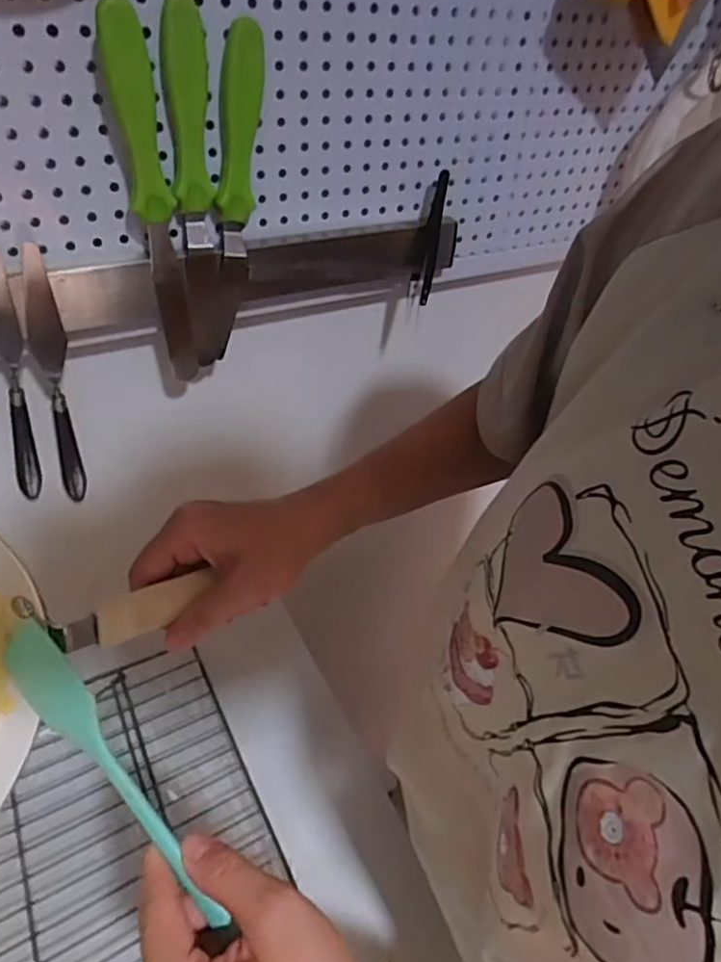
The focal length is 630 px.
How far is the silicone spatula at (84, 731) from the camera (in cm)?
29.2
